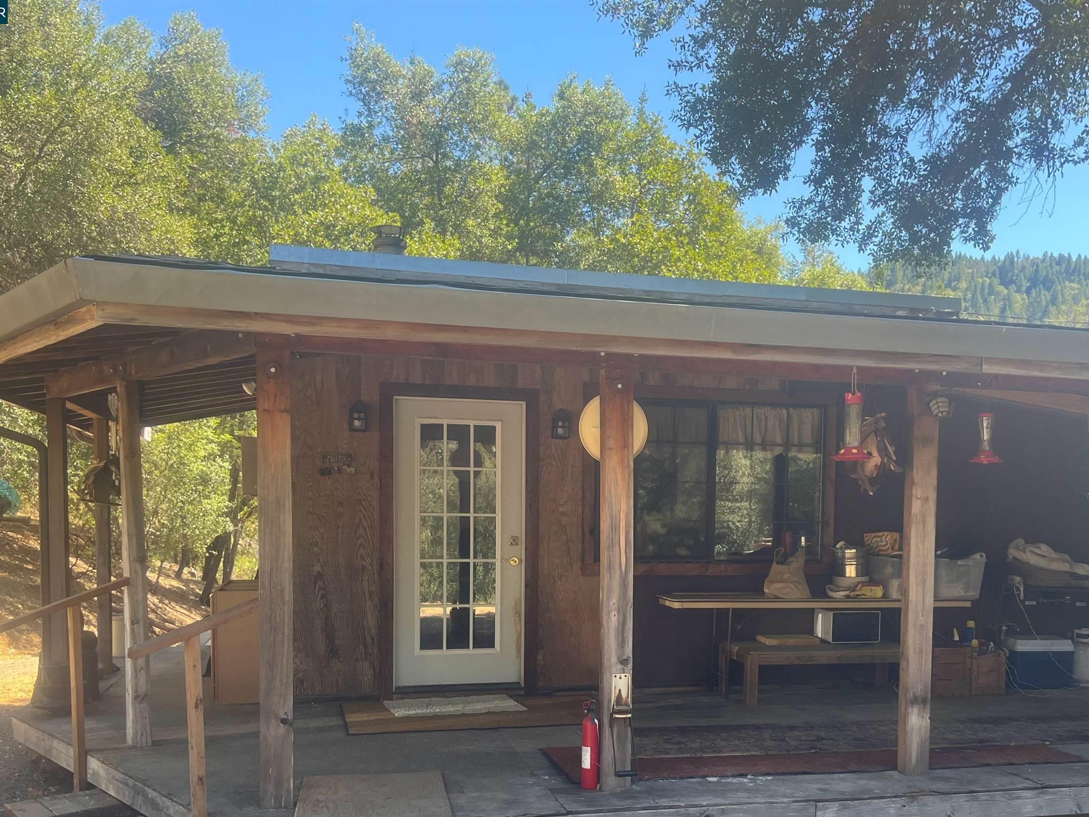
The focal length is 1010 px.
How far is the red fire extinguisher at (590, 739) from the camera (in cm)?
450.4
